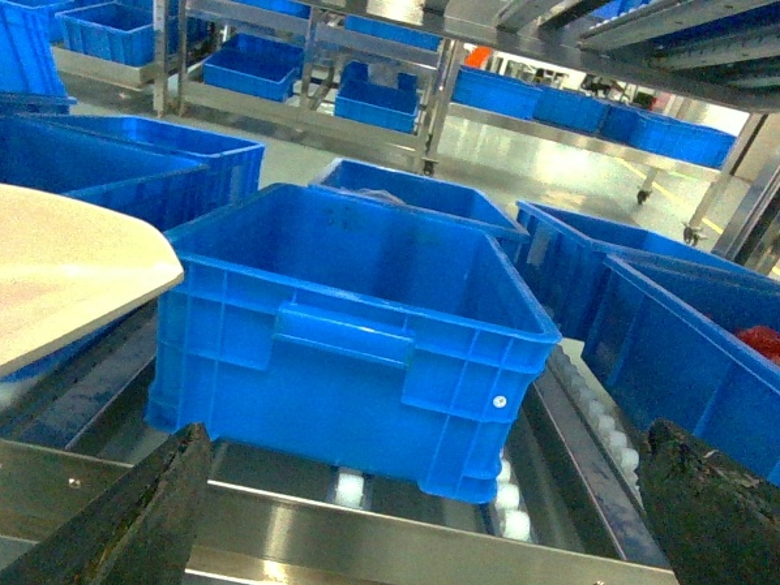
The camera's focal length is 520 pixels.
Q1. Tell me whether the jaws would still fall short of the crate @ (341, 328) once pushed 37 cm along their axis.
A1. No.

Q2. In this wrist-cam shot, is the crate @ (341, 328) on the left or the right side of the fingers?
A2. Left.

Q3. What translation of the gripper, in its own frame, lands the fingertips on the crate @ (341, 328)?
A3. Left: 3.4 cm, down: 11.9 cm, forward: 24.0 cm.

